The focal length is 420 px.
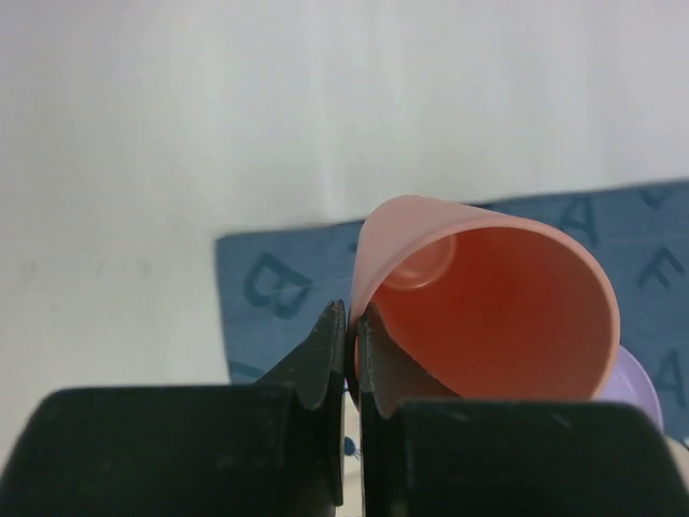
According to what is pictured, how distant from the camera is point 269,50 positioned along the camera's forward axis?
37.5 centimetres

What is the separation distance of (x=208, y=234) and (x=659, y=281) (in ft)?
1.47

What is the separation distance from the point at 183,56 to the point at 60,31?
0.10 m

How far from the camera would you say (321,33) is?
38.2 cm

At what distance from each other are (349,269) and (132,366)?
204 mm

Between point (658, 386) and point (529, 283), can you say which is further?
point (658, 386)

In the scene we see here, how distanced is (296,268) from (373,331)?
10.58 inches

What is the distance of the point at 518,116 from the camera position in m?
0.41

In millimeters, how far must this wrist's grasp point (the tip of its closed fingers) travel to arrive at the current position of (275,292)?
234

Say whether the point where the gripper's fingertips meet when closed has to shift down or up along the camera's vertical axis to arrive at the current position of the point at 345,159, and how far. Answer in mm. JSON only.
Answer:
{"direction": "up", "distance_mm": 110}

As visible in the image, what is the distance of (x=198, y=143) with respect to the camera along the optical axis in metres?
0.37

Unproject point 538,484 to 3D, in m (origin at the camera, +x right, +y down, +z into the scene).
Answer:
(0.013, 0.016, 0.029)

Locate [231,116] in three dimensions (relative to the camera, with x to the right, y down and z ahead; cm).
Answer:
(-10.4, -12.6, 37.0)

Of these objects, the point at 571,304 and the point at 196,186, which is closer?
the point at 571,304

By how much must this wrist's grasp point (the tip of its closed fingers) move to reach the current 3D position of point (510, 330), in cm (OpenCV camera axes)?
(6.7, 1.1, 2.8)

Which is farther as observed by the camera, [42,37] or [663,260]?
[663,260]

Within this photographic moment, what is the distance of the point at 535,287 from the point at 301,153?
0.26 m

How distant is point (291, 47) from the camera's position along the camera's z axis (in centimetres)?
37.8

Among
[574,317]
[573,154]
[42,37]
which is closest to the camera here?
[574,317]

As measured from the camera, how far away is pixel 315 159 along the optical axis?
380mm

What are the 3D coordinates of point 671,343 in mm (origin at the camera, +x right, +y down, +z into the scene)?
(332, 86, 429)

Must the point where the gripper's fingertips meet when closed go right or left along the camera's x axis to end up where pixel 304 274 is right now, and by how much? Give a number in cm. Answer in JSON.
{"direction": "left", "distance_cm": 4.2}

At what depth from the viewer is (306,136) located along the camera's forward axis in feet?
1.24

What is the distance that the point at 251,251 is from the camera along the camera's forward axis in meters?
0.37

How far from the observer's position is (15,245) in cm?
34.5

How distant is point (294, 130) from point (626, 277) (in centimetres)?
35.9

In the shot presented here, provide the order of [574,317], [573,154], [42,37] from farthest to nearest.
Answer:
1. [573,154]
2. [42,37]
3. [574,317]
